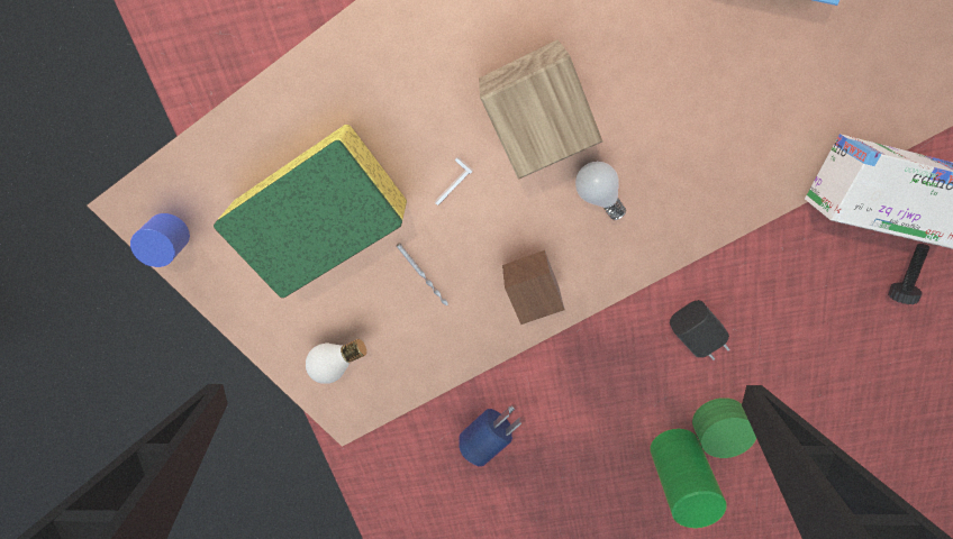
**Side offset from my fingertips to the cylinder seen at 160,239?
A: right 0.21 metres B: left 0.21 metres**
B

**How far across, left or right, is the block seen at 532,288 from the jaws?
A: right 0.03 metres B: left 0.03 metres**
A

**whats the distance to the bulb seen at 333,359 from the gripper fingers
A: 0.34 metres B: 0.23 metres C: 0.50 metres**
A

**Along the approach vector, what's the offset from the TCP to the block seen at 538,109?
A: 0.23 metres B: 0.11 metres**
A

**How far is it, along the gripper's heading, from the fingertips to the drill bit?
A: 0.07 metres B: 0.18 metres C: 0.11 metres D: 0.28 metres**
D

